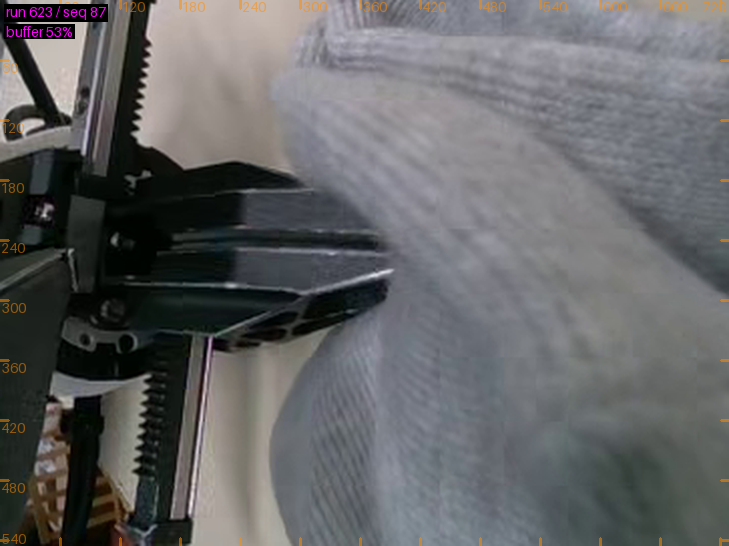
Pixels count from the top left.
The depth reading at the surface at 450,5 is 5 in.
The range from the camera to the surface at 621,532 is 3 in.
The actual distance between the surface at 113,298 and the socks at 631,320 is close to 5 in.
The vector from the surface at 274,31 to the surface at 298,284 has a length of 5 in.
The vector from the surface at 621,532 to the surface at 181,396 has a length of 5 in.
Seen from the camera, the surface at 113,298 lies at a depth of 6 in.
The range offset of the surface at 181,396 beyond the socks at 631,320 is 4 in.
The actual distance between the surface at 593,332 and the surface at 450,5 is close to 3 in.
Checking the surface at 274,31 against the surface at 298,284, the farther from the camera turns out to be the surface at 274,31.
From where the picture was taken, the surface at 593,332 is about 3 in away.
